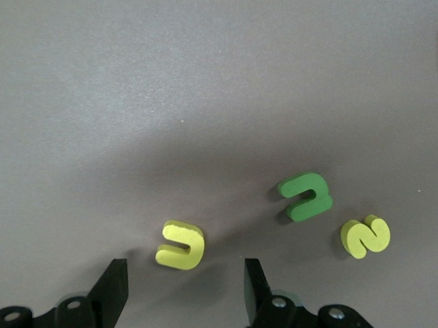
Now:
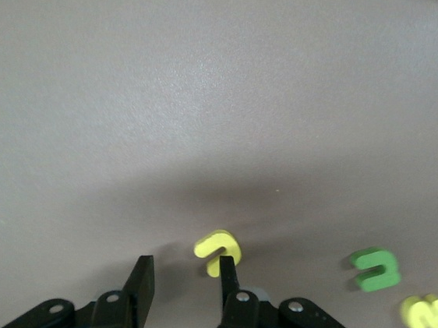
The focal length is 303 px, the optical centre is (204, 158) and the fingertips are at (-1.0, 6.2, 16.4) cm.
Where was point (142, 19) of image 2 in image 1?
out of view
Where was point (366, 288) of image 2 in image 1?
[298, 218]
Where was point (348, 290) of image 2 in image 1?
[281, 224]
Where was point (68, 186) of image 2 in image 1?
out of view
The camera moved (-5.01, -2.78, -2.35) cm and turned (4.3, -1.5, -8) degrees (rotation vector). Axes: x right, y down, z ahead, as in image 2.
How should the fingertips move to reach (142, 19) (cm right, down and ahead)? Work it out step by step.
Same point in image 1: out of view, so can't triangulate
Depth ≈ 18.1 cm
Right of the camera = (x - centre x) * depth / focal length = (142 - 204) * 18.1 / 303 = -3.7 cm
Down from the camera = (y - centre y) * depth / focal length = (19 - 158) * 18.1 / 303 = -8.3 cm
From the fingertips = (right, down, depth) - fingertips = (-3.7, -8.3, 18.1) - (-1.0, 6.2, 16.4) = (-2.7, -14.5, 1.7) cm
Between the fingers? no
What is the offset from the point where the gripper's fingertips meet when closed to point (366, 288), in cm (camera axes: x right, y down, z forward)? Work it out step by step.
Same point in image 1: (298, 218)
Lens distortion: small
Corrected for the turn = (298, 218) rotated by (-4.3, 1.5, 8) degrees = (298, 256)
Parallax in x = 298 - 366 = -68 px
Pixels from centre = 298 - 204 = 94 px
Depth = (focal length * move right - pixels from centre * move ahead) / parallax = (303 * (-5.01) - 94 * (-2.35)) / (-68) = (-1518.03 - (-220.9)) / (-68) = -1297.13 / (-68) = 19.1 cm
Right of the camera ≈ 10.4 cm
Down from the camera ≈ 8.3 cm
From the fingertips = (right, down, depth) - fingertips = (10.4, 8.3, 19.1) - (-1.0, 6.2, 16.4) = (11.4, 2.1, 2.7) cm
Between the fingers? no
